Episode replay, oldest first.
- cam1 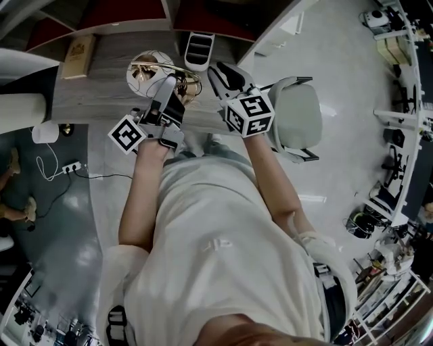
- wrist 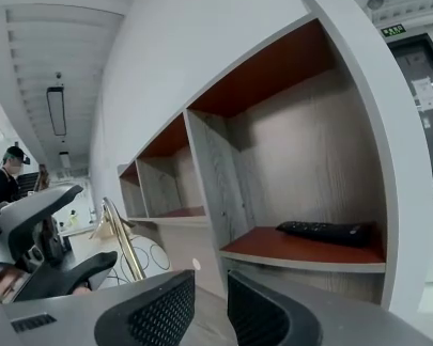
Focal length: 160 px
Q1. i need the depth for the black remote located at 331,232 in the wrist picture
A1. Roughly 189 millimeters.

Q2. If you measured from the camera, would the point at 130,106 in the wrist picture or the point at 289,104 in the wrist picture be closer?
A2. The point at 289,104 in the wrist picture.

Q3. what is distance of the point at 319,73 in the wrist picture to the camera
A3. Roughly 245 millimeters.

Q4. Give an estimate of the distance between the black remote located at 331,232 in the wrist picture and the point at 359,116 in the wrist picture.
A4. Roughly 196 millimeters.

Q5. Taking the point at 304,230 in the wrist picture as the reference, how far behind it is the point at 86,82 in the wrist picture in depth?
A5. Roughly 1601 millimeters.

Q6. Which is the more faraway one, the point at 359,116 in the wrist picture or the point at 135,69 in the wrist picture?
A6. The point at 135,69 in the wrist picture.

